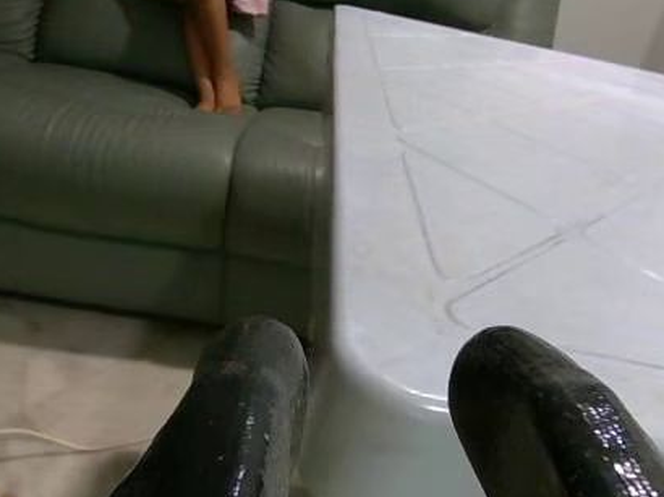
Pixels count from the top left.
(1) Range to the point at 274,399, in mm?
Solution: Roughly 75 millimetres
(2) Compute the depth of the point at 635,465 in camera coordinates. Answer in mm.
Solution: Roughly 64 millimetres
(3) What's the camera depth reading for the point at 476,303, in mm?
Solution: Roughly 208 millimetres
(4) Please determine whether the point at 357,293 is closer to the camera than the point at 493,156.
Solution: Yes
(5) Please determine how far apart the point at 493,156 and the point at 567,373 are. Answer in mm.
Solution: Roughly 309 millimetres
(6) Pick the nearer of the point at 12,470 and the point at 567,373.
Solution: The point at 567,373
